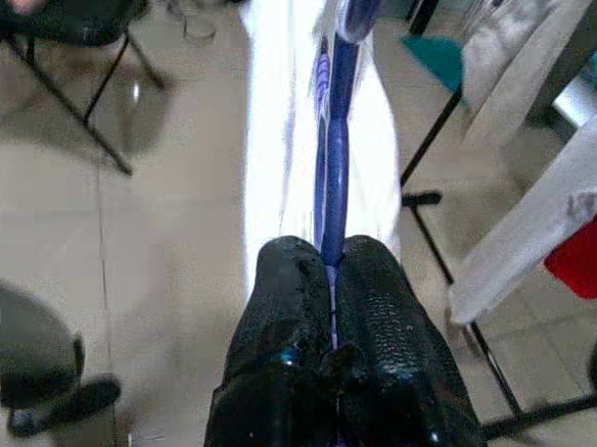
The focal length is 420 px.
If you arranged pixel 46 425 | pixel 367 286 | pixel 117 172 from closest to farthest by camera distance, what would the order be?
pixel 367 286 < pixel 46 425 < pixel 117 172

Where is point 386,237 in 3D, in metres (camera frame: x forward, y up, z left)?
(0.132, -0.005, -0.028)

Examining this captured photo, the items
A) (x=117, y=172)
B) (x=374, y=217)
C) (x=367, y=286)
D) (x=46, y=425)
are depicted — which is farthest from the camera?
(x=117, y=172)

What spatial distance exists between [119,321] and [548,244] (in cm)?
83.0

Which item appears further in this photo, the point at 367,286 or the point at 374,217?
the point at 374,217

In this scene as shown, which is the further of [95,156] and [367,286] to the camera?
[95,156]

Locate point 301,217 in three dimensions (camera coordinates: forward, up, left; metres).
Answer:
(0.126, 0.002, -0.001)

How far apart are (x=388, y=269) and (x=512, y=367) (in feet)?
3.655

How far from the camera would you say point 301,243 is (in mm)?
87

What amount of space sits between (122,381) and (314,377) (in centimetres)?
86.5

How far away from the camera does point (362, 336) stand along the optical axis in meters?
0.065

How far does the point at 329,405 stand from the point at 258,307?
0.063 feet

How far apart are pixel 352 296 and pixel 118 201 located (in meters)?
1.074

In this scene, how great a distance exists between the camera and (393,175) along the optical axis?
5.88 inches

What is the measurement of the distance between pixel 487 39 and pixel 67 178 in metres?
1.008

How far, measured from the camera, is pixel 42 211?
3.226 feet

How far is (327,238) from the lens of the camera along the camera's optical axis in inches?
3.65

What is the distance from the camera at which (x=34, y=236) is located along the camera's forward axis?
3.101 feet

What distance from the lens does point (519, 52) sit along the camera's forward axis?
0.663 meters

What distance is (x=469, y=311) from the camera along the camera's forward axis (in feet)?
2.715

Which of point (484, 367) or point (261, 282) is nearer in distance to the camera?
point (261, 282)

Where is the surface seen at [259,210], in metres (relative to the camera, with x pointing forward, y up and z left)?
(0.138, 0.004, 0.013)

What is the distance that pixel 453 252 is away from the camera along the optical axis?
1144mm
